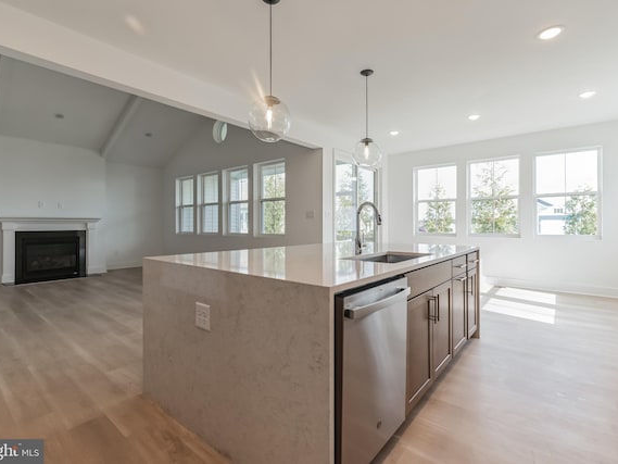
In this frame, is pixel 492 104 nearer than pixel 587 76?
No

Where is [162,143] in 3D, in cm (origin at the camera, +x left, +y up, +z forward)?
(350, 210, 767)

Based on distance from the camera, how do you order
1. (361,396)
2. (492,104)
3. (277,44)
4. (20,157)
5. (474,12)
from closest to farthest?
(361,396) → (474,12) → (277,44) → (492,104) → (20,157)

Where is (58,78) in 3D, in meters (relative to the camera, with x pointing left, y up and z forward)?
(3.89, 2.37, 5.01)

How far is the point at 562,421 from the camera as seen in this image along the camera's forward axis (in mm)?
1698

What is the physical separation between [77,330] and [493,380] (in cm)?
372

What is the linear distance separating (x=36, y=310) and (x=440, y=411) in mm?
4722

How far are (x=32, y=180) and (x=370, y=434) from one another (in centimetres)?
773

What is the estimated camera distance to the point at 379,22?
2.48m

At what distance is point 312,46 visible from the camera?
9.25 ft

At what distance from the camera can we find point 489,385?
6.86ft

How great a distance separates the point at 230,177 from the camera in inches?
278

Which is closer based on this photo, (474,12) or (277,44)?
(474,12)

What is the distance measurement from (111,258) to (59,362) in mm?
5932

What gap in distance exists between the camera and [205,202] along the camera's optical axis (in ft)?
25.2

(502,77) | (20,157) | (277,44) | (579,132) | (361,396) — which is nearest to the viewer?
(361,396)

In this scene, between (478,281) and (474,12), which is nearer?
(474,12)

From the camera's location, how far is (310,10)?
2346mm

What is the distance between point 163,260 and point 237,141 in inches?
210

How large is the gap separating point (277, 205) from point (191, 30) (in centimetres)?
370

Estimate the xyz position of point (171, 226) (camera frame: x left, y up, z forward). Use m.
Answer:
(3.66, 0.14, 8.51)

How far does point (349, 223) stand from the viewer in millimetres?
5922

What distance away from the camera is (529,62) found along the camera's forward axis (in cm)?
300
